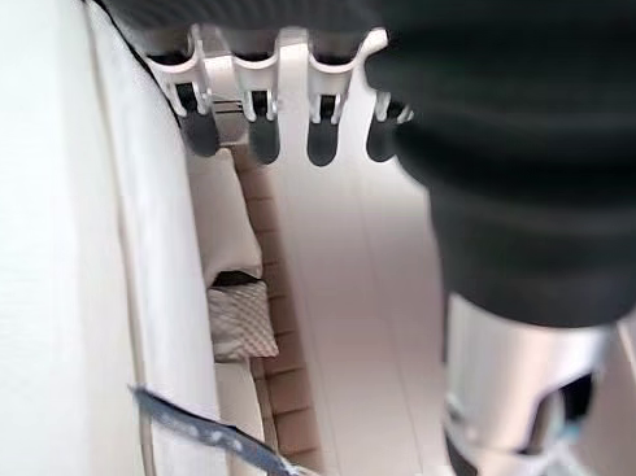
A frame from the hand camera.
For the point at x=614, y=196 versus the point at x=85, y=455, closer to the camera is the point at x=614, y=196.
The Euclidean distance from the point at x=614, y=196 to the point at x=85, y=455 measures 79 cm.
The point at x=62, y=180 sits 75 cm from the camera.
From where the picture was taken, the point at x=186, y=4 is about 7 cm away.
Along the camera's viewing axis, the point at x=566, y=300 is 8 cm out.
In this image, the depth of the point at x=445, y=9 is roughly 6 cm.
The straight-line distance between the point at x=186, y=4 and the point at x=62, y=180 is 81 cm.
The camera sees the point at x=460, y=225 at a depth of 8 cm.
